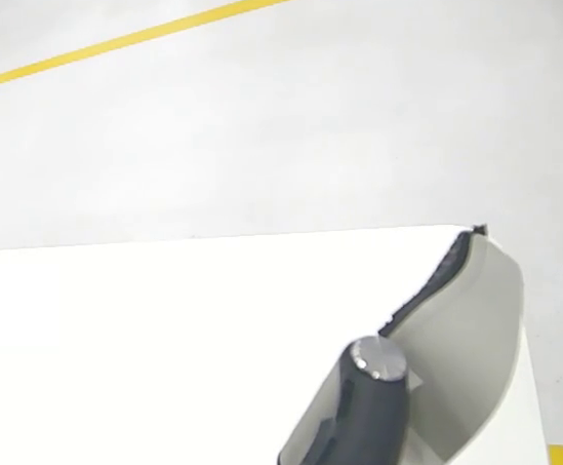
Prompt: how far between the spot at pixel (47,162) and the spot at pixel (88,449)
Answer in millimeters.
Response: 1072 millimeters.

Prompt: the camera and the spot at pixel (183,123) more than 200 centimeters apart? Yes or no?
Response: No.

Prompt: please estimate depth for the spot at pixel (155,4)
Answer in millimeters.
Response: 1495 millimeters.

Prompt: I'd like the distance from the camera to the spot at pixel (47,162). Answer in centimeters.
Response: 118.2 centimeters.

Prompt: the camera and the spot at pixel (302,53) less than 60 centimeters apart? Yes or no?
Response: No.

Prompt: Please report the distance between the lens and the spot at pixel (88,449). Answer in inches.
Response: 11.1 inches.

